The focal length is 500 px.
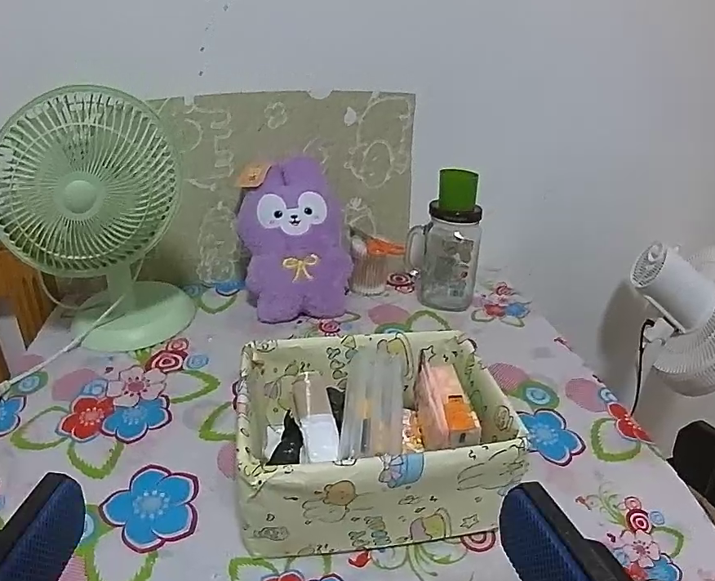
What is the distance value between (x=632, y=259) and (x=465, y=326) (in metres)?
0.490

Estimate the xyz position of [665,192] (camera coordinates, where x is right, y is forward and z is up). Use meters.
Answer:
(0.614, 0.848, 0.203)

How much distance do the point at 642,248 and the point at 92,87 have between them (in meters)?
0.958

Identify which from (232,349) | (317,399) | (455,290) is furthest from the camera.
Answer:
(455,290)

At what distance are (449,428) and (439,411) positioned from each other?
0.014 m

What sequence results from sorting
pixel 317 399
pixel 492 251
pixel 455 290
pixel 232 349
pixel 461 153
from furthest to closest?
pixel 492 251, pixel 461 153, pixel 455 290, pixel 232 349, pixel 317 399

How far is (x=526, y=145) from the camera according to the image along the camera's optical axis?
29.89 inches

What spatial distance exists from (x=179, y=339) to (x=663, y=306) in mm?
771

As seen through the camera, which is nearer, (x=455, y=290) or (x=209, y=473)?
(x=209, y=473)

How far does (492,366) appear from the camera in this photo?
569 millimetres

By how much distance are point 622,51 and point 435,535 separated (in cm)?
81.6

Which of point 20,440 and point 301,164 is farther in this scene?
point 301,164

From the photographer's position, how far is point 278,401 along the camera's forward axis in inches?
16.92

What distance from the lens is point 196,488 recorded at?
38.1 centimetres

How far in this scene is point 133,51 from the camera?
0.582 m

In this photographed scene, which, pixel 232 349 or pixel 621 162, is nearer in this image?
pixel 232 349

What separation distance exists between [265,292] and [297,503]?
372 mm

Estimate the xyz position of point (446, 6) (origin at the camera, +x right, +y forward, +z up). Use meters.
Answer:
(0.142, 0.643, 0.413)

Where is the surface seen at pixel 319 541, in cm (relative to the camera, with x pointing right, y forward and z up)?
(-2.3, 31.4, -17.1)

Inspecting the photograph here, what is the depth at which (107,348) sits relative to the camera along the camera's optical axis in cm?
56.2

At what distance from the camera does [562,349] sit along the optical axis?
610 millimetres

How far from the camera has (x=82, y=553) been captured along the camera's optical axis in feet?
0.990

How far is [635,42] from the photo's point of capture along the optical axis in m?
0.712
